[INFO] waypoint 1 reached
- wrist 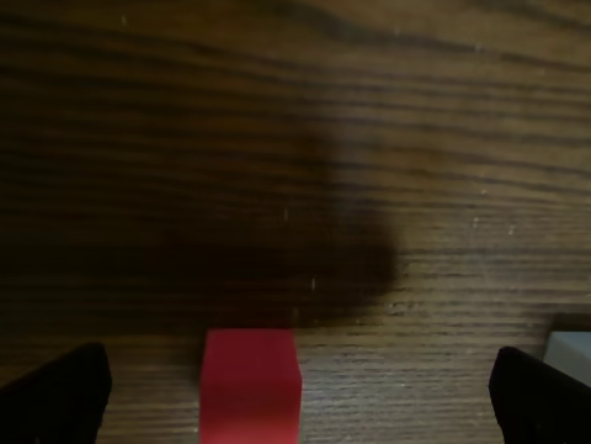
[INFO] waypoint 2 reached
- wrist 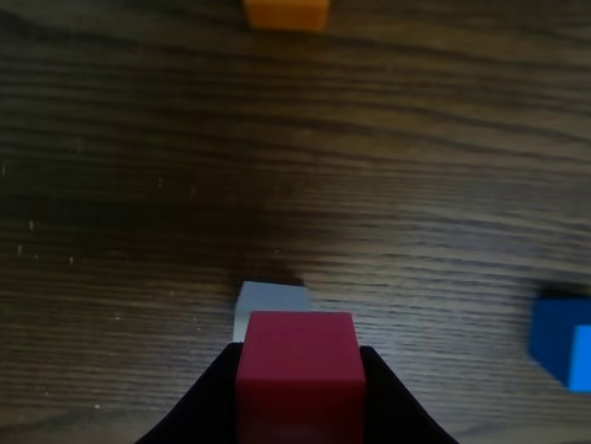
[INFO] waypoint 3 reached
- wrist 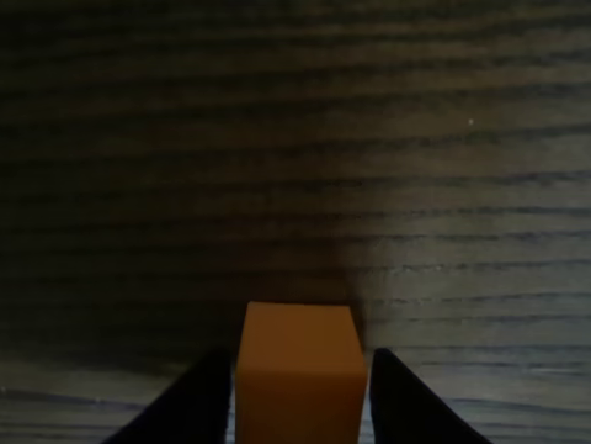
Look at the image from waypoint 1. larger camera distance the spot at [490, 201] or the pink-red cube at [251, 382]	the spot at [490, 201]
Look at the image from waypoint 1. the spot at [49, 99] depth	10.7 cm
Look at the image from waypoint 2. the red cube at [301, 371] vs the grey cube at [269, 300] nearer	the red cube
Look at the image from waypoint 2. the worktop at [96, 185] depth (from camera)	15.6 cm
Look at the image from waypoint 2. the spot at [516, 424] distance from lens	17.7 cm
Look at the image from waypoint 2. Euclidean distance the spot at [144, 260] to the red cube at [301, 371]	10.4 cm
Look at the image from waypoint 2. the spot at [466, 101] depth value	15.4 cm
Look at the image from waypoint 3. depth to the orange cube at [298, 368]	7.7 cm
